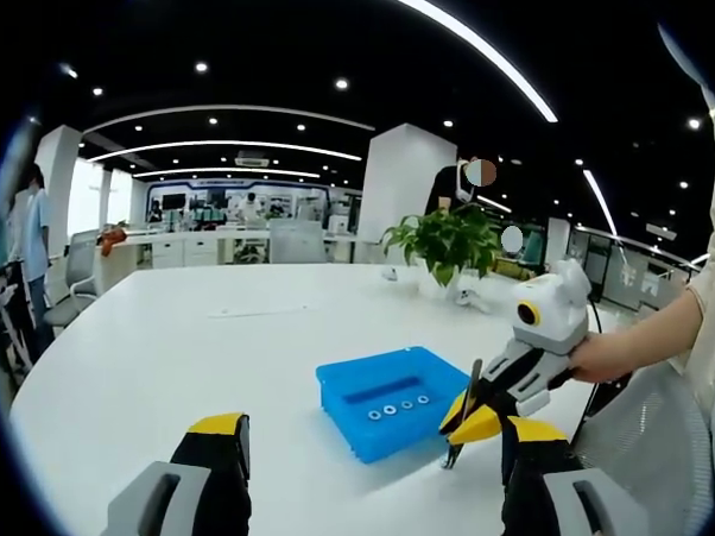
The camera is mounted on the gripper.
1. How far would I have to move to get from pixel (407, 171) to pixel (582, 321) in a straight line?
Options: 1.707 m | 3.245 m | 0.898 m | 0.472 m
3.245 m
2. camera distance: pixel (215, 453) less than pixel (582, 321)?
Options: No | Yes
Yes
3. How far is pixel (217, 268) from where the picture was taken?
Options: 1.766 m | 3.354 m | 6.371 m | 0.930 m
0.930 m
